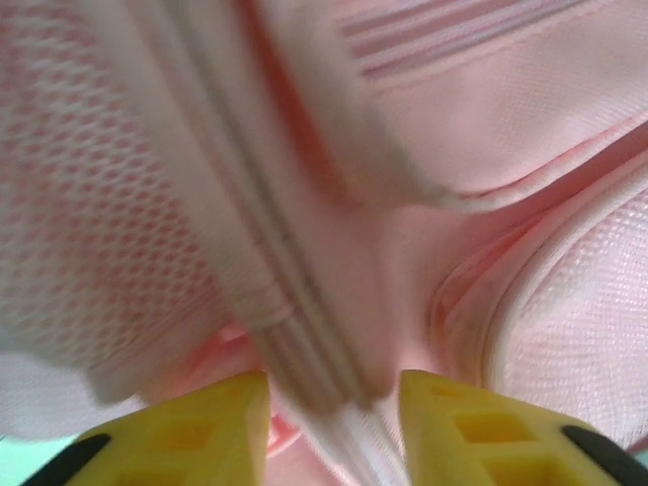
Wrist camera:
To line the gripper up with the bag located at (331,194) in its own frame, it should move 0.001 meters left and 0.043 meters up.
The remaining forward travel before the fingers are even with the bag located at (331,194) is 0.016 meters.
